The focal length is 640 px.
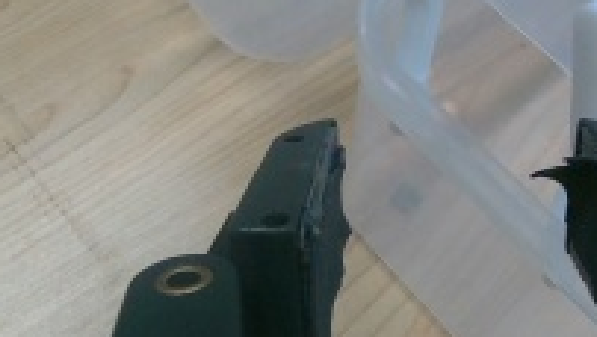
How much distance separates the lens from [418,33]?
0.541ft

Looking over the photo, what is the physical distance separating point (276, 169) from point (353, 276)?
0.508 ft

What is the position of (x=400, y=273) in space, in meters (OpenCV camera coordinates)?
(0.040, 0.041, 0.245)

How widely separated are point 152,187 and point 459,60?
0.491 ft

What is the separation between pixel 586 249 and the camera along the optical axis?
3.84 inches

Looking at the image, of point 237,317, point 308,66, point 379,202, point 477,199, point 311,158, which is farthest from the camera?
point 308,66

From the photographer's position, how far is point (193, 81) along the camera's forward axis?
0.29 meters

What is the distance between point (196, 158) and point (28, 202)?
62 mm

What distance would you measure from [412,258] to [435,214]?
0.071ft

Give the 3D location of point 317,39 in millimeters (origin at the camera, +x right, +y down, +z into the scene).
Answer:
(10, -59, 301)

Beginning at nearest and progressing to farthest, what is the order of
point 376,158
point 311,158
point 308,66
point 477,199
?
point 311,158, point 477,199, point 376,158, point 308,66

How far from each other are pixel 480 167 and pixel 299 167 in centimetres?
7.1

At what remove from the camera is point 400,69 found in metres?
0.17

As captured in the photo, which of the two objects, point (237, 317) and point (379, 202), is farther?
point (379, 202)

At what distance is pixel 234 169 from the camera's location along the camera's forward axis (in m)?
0.27

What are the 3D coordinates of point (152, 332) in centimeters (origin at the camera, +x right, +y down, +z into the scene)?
(-1.5, 1.7, 6.9)

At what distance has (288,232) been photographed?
80 millimetres

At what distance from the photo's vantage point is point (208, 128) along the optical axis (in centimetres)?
27.5

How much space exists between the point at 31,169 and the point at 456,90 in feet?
0.59

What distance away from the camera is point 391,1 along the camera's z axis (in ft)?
0.56

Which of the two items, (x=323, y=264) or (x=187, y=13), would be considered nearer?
(x=323, y=264)

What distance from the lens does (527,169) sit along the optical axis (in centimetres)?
27.2

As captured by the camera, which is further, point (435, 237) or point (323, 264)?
point (435, 237)
